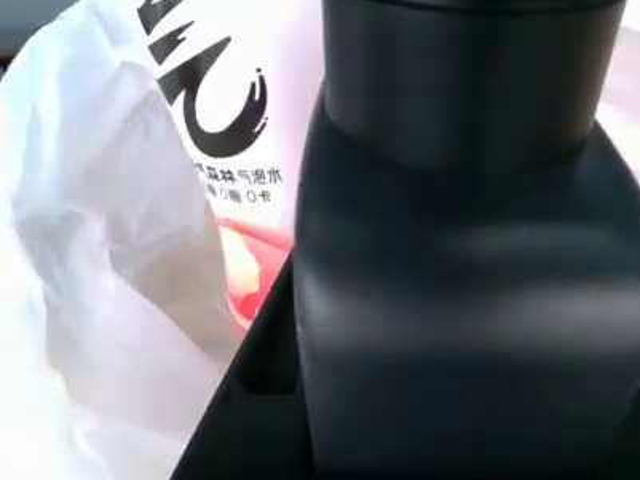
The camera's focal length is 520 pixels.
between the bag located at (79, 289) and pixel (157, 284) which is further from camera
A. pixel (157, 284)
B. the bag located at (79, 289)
A. pixel (157, 284)
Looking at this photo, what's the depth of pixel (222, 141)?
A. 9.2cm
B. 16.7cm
B. 16.7cm
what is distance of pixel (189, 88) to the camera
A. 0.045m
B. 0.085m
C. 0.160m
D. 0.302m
C. 0.160m
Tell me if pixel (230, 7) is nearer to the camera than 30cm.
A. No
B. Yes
B. Yes
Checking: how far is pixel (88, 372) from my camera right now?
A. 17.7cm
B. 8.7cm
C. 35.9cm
A. 17.7cm
